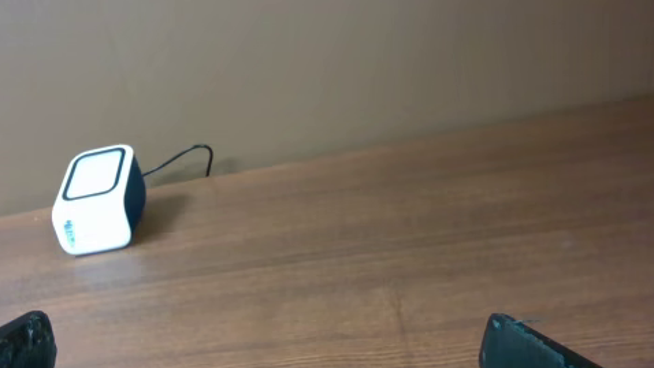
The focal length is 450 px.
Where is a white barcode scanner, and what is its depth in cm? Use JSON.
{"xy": [100, 199], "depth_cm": 50.7}
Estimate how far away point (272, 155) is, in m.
0.656
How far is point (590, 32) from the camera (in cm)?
56.3
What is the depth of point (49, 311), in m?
0.440
